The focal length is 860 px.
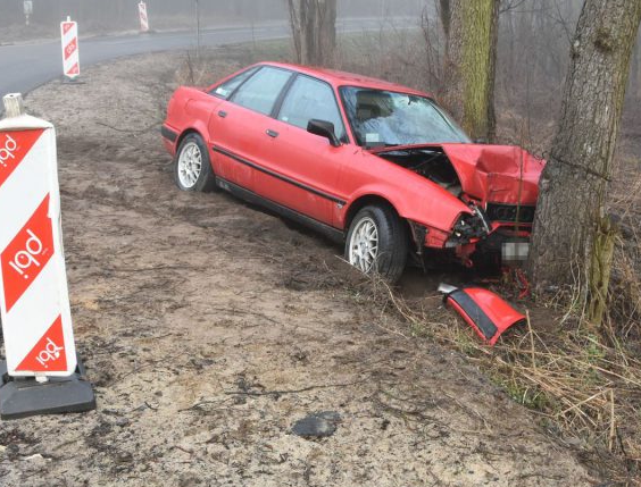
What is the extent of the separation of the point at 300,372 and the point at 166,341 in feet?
2.72

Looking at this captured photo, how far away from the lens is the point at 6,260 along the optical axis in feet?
13.0

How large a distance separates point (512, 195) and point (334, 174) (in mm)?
1471

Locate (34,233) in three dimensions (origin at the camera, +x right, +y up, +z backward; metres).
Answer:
(-1.33, 0.05, -3.96)

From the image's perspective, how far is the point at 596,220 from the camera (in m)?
6.22

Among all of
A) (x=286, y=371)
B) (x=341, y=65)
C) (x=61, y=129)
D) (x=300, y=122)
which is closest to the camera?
(x=286, y=371)

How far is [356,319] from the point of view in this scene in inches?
220

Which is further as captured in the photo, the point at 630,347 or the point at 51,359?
the point at 630,347

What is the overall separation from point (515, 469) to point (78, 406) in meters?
2.03

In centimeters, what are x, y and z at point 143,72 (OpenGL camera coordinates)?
(-429, 416, -2067)

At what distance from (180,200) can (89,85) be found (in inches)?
351

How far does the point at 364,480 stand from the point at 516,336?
8.02 feet

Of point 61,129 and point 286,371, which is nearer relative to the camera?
point 286,371

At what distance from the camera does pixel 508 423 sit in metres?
4.26

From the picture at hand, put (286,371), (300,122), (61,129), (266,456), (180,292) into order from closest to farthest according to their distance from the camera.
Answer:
1. (266,456)
2. (286,371)
3. (180,292)
4. (300,122)
5. (61,129)

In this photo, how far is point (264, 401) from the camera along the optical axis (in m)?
4.26

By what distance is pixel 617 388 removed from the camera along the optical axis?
17.0 feet

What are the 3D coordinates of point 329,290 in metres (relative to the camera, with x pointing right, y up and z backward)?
(0.06, -0.34, -6.25)

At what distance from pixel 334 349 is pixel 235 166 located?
3706 millimetres

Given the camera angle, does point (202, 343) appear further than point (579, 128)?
No

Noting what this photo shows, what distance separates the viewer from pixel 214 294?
578 centimetres

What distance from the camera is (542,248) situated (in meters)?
6.49

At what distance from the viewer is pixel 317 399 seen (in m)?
4.33
